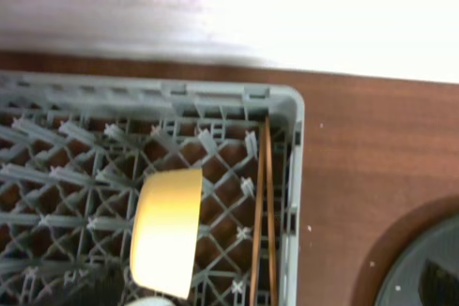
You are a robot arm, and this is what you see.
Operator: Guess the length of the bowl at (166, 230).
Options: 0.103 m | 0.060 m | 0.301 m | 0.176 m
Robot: 0.103 m
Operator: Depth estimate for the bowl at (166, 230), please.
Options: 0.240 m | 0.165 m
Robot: 0.240 m
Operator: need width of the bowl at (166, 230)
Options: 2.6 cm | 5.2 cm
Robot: 5.2 cm
